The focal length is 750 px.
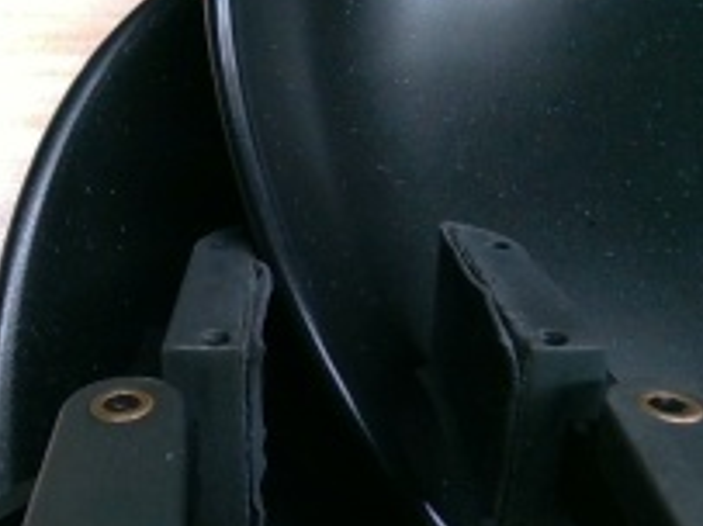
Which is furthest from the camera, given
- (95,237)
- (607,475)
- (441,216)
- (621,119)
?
(621,119)

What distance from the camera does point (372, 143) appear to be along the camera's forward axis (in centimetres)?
12.6

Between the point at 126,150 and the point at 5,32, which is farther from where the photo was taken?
the point at 5,32

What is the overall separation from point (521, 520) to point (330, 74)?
0.247 ft

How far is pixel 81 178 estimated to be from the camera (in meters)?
0.088

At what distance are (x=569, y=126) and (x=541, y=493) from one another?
0.334 feet

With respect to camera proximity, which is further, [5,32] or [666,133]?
[666,133]

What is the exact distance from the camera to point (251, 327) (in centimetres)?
7.9

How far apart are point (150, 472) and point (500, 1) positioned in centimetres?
13.3

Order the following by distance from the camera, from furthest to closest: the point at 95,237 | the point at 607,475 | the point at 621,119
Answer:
the point at 621,119, the point at 95,237, the point at 607,475

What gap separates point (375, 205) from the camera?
12.0 cm

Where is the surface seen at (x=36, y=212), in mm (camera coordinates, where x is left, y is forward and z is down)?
(36, 83, -6)

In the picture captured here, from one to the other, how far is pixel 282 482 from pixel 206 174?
0.144 feet

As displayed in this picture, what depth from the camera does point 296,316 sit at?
3.60 inches

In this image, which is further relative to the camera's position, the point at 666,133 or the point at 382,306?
the point at 666,133

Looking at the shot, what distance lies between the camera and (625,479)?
0.064m

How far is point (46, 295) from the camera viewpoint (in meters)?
0.083

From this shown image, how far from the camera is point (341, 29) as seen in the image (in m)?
0.128

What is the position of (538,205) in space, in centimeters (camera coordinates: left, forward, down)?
(-3.5, 14.7, -1.1)

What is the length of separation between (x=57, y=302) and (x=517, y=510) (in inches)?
2.16

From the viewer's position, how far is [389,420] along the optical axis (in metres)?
0.093

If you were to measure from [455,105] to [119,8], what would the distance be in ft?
0.250

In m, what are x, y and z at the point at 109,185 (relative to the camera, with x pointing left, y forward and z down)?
(0.030, 0.091, -0.010)
